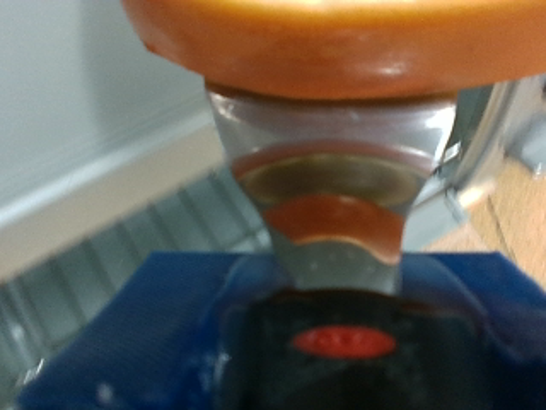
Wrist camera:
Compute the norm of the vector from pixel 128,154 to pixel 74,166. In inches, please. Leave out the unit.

0.6

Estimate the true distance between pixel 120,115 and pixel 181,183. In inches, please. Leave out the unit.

1.1

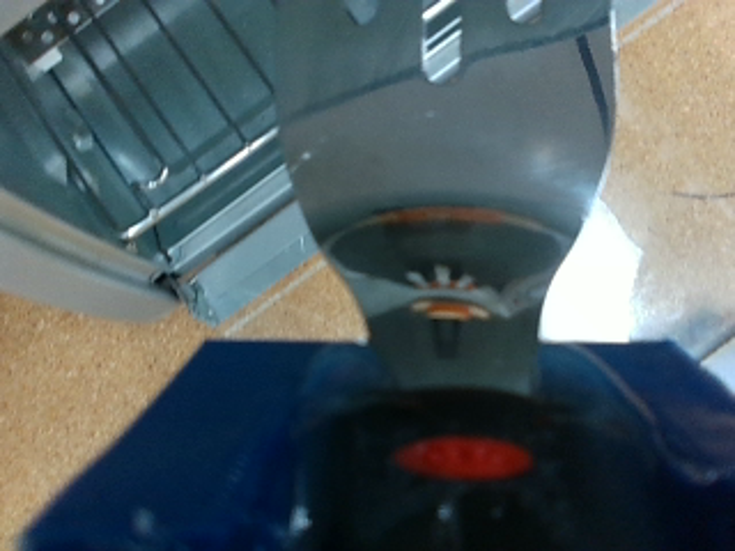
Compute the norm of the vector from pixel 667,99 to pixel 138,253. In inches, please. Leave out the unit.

10.6

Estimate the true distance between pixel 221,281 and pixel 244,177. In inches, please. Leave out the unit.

1.8

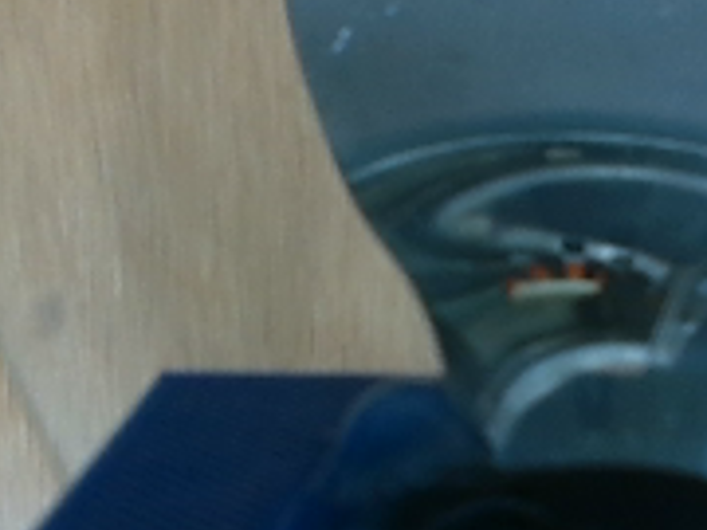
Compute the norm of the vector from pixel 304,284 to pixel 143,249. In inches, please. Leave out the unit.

1.4

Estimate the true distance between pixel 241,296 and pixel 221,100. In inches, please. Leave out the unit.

1.7

